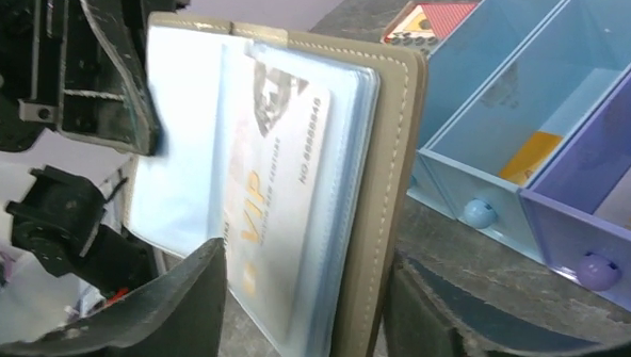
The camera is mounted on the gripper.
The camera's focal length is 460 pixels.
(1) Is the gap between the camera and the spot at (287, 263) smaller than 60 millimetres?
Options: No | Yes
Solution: No
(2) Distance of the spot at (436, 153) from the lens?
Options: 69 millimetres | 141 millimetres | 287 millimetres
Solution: 287 millimetres
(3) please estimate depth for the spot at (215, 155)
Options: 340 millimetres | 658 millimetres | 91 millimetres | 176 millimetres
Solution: 176 millimetres
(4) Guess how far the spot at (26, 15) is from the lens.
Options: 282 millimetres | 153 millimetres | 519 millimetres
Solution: 282 millimetres
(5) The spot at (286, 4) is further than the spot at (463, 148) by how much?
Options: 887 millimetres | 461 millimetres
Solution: 461 millimetres
